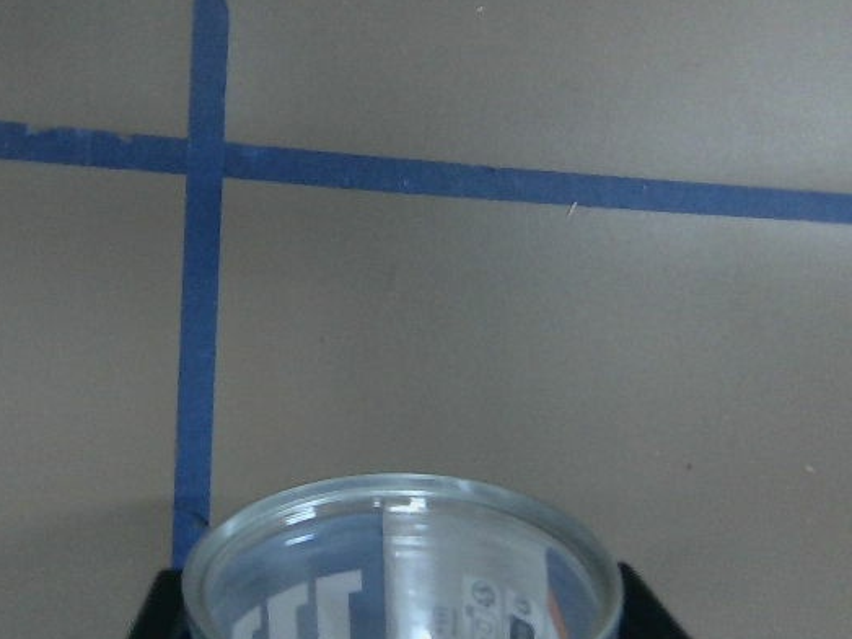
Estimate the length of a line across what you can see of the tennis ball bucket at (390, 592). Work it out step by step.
Real size ≈ 8.0 cm
Edges: (183, 592), (621, 592)
Size in pixels = 621 − 183 = 438 px
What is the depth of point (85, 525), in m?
0.203
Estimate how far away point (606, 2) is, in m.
0.227
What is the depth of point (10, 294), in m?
0.197
